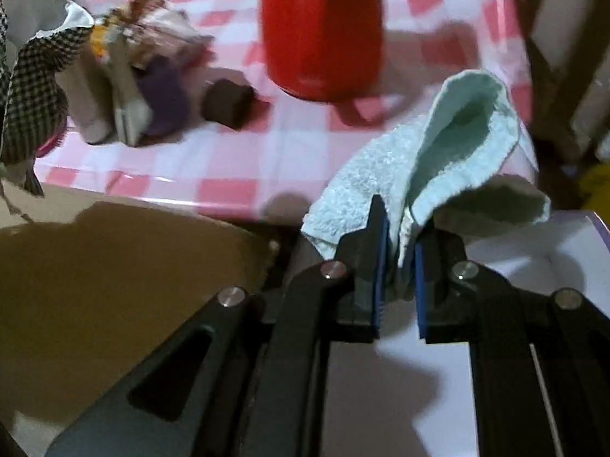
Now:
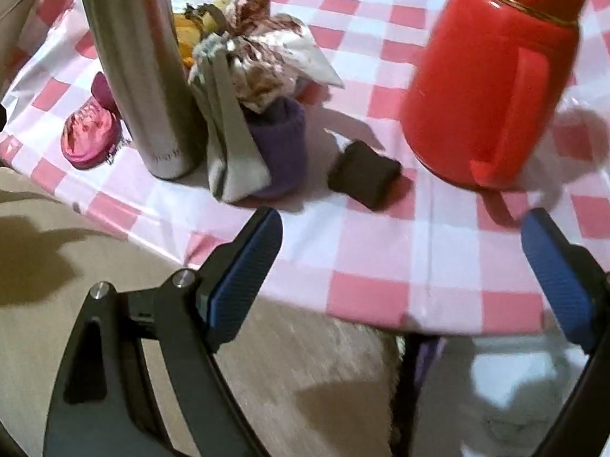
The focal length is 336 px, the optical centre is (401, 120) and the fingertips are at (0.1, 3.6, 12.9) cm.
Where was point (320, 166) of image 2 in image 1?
[198, 106]
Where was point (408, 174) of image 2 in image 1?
[268, 99]
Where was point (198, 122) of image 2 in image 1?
[112, 93]
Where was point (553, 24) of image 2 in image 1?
out of view
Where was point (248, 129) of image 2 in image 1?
[133, 81]
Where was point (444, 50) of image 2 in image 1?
out of view
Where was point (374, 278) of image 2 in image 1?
[233, 179]
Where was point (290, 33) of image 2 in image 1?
[161, 9]
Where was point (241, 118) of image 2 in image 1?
[130, 74]
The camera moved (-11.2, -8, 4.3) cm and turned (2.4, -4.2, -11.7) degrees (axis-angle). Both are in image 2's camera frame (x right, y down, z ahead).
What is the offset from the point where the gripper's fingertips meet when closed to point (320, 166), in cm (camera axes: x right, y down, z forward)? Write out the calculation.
In image 1: (198, 106)
Lens distortion: too large to triangulate
Estimated depth ~ 28.0 cm
Right of the camera ~ -7.0 cm
Down from the camera ~ 4.0 cm
Offset = (right, down, depth) - fingertips = (-7.0, 4.0, 28.0) - (0.1, 3.6, 12.9) = (-7.1, 0.4, 15.1) cm
Would the fingertips close on that exact spot? no
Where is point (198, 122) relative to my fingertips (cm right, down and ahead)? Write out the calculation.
In image 1: (112, 93)
Lens distortion: too large to triangulate
Estimated depth ~ 23.9 cm
Right of the camera ~ -16.7 cm
Down from the camera ~ 0.2 cm
Offset = (right, down, depth) - fingertips = (-16.7, 0.2, 23.9) - (0.1, 3.6, 12.9) = (-16.8, -3.4, 11.0) cm
Would the fingertips close on that exact spot? no
